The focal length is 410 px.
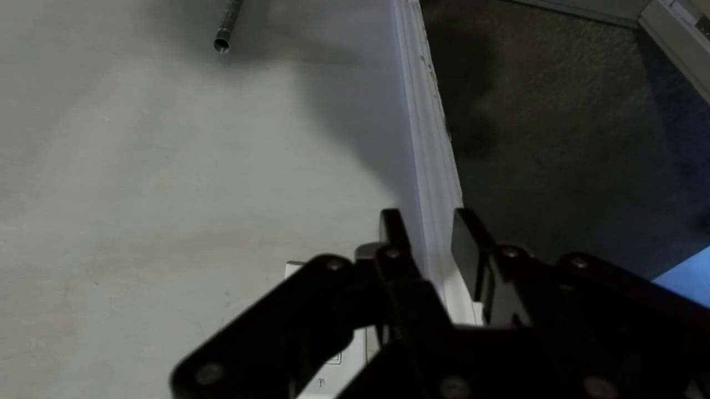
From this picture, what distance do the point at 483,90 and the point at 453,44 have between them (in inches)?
9.09

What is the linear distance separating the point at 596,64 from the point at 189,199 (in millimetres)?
1702

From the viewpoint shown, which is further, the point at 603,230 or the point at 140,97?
the point at 603,230

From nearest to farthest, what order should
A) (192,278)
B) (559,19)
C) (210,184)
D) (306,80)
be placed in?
1. (192,278)
2. (210,184)
3. (306,80)
4. (559,19)

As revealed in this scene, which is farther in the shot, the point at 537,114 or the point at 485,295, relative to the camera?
the point at 537,114

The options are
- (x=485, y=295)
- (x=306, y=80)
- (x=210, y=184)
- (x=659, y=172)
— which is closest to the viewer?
(x=485, y=295)

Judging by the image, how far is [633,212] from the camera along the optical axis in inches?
78.11

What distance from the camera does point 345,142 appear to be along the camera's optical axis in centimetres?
52.7

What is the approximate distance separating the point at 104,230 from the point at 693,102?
2.092 m

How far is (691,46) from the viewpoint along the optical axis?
1.426m

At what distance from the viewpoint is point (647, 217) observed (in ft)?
6.564

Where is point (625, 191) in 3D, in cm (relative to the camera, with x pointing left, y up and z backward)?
(-125.9, 4.7, -191.3)

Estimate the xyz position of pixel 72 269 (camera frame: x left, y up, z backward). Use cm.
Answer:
(26.0, -6.3, -37.3)

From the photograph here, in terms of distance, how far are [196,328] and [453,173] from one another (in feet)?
1.118

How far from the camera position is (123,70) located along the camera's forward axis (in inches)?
20.98

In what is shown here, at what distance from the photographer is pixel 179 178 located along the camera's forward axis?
450mm

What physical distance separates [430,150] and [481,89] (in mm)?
1266

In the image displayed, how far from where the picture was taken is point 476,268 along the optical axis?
14.7 centimetres

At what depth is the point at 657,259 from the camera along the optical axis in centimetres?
216.4

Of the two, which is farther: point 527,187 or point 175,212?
point 527,187

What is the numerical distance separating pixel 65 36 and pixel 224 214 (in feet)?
1.195

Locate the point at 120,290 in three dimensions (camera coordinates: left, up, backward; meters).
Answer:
(0.215, -0.081, -0.369)

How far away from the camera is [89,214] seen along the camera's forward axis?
407 mm
